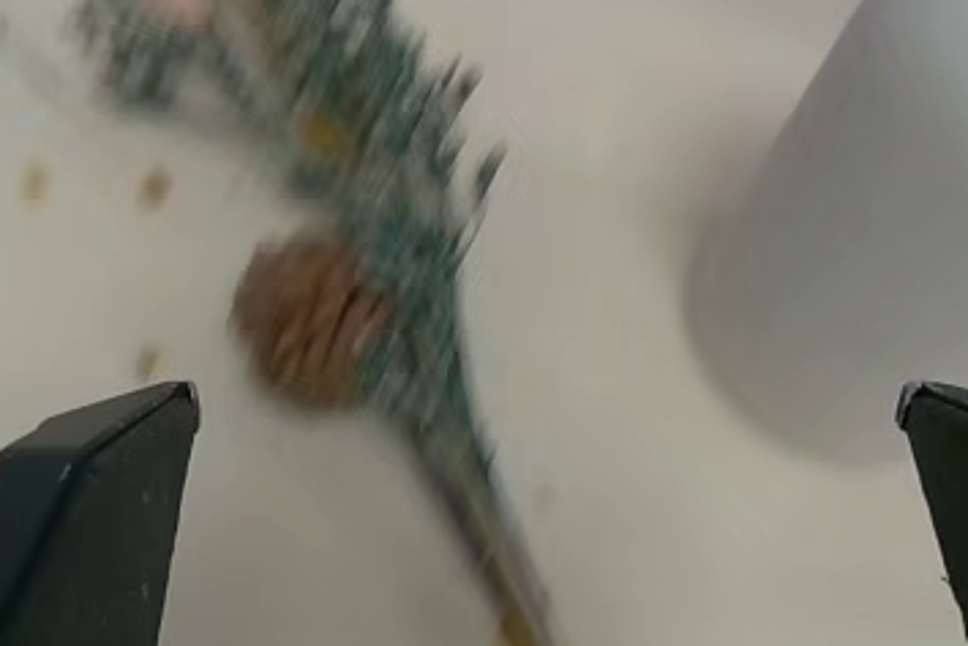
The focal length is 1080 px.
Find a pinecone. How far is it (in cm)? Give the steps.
Position in the image: (306, 314)
Opposite edges: (280, 391), (336, 237)
Apparent size = √((336 − 280)² + (391 − 237)²) = 164 px
Actual size ≈ 3.5 cm
Depth = focal length × actual size ÷ apparent size = 1080 × 3.5 ÷ 164 = 23.0 cm
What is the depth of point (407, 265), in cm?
22.9
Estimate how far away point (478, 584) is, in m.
0.227
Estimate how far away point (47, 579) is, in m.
0.068
